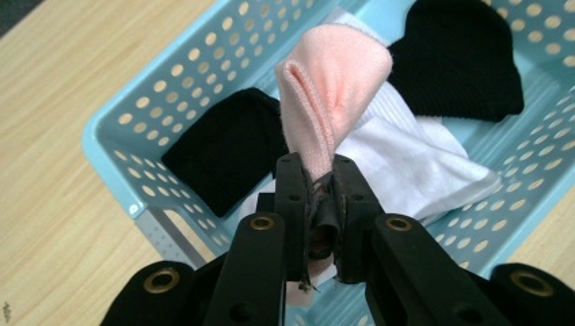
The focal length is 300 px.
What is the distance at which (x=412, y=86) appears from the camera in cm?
21.5

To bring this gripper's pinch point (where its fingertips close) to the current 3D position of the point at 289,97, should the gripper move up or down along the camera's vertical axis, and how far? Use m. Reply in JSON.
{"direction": "up", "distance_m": 0.027}

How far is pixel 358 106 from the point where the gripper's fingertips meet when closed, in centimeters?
4.0

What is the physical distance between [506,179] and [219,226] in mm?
198

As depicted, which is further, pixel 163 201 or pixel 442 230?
pixel 442 230

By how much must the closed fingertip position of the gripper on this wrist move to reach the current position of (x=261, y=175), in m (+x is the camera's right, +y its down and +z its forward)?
(-0.031, 0.003, 0.120)

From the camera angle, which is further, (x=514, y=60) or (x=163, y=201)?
(x=514, y=60)

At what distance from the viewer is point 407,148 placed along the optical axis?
7.72 inches

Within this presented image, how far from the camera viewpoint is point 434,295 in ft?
0.162

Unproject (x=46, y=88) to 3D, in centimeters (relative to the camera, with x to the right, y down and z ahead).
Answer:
(-22.9, -7.1, 27.8)

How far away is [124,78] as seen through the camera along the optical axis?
0.273m

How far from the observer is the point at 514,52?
0.773 ft

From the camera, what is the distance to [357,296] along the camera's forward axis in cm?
21.4

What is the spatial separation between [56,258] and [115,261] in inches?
2.10

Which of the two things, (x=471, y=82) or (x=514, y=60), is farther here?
(x=514, y=60)

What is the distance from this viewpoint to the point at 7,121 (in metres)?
0.275

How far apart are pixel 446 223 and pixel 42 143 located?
0.346m

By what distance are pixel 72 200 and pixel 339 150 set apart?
23.2 cm

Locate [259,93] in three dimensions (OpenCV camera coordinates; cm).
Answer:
(-2.2, -5.5, 23.0)

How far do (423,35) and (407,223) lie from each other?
0.719 feet

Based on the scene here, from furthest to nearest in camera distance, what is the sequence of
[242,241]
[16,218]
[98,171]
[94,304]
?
[16,218] → [94,304] → [98,171] → [242,241]

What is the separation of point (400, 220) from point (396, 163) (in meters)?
0.140

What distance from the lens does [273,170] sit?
9.10 inches

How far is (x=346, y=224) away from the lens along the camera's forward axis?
7.8 cm

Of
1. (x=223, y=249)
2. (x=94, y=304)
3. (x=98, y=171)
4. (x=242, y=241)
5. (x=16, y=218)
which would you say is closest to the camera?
(x=242, y=241)

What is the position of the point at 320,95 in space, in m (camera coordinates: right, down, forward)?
(0.009, -0.019, 0.082)

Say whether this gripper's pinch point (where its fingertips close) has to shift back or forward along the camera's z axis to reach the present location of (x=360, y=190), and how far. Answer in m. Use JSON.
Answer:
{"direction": "back", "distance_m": 0.030}
